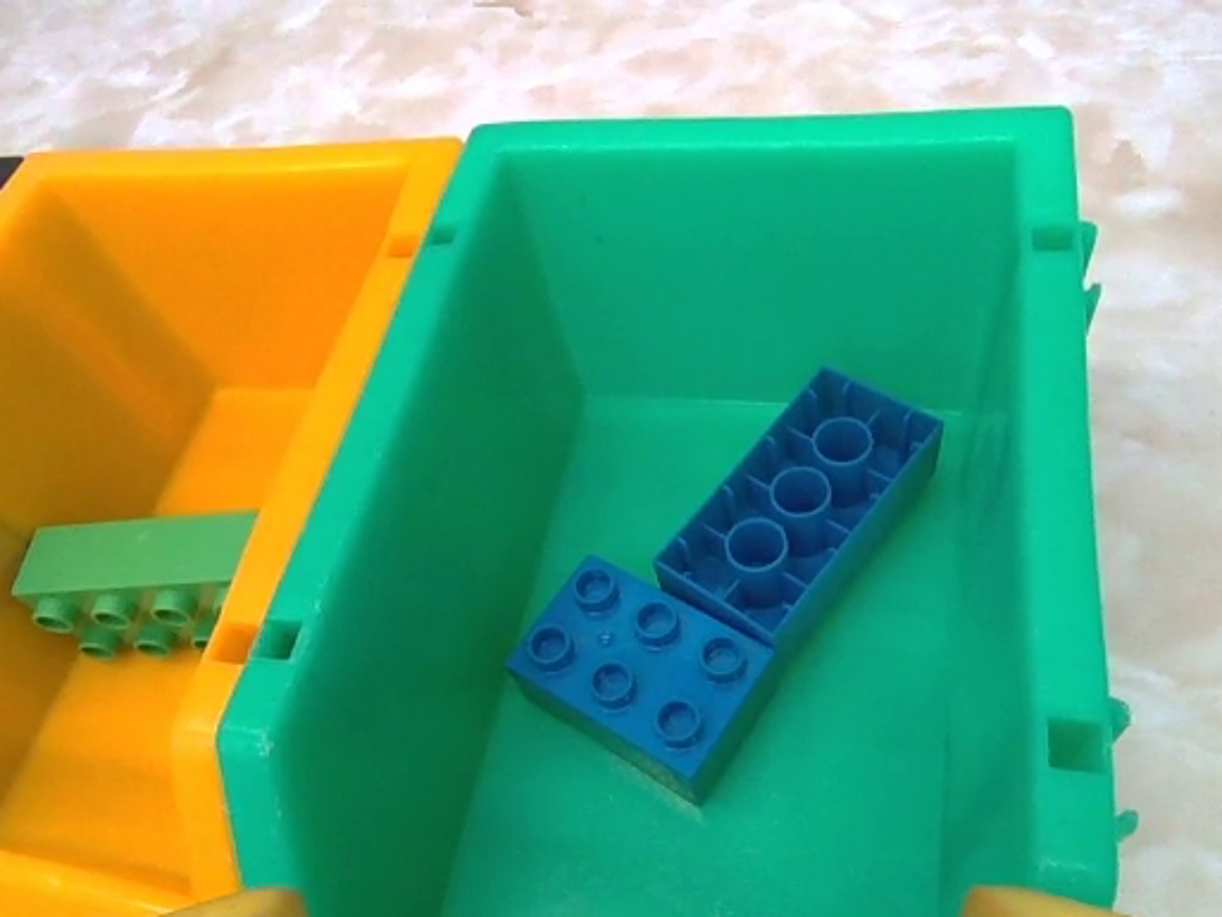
With the camera held level facing south, which way from centre lies the blue brick at (x=827, y=482), east or west?
a) west
b) east
=> a
If you extend the line from the blue brick at (x=827, y=482) through the long green brick at (x=117, y=584) beyond the long green brick at (x=117, y=584), does it keep heading right or left horizontally?
a) right
b) left
=> b
